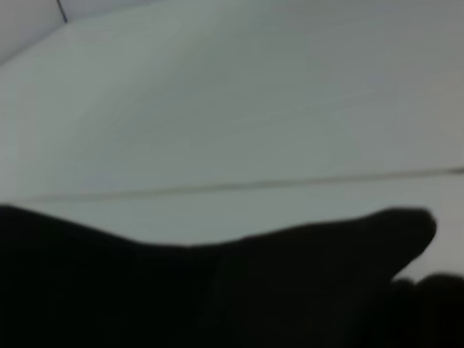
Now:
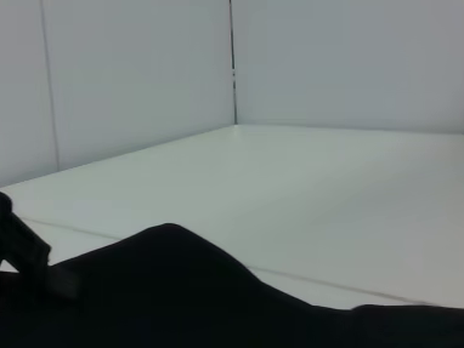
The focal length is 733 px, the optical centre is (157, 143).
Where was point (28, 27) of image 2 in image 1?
out of view
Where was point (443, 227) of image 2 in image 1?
[281, 81]
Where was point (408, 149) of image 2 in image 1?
[238, 0]
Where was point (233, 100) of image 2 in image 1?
out of view
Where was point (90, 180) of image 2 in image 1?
out of view
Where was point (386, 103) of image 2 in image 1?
out of view
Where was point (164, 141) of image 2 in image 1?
out of view
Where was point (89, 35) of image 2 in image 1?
out of view
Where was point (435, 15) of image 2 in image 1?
out of view
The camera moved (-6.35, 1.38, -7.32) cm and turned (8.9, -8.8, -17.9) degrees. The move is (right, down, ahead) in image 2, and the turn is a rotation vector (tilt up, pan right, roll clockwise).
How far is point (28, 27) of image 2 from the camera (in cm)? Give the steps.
In image 1: out of view, so can't triangulate
Depth ≈ 98.2 cm
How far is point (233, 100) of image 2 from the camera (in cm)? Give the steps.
In image 1: out of view, so can't triangulate
Depth ≈ 130.1 cm
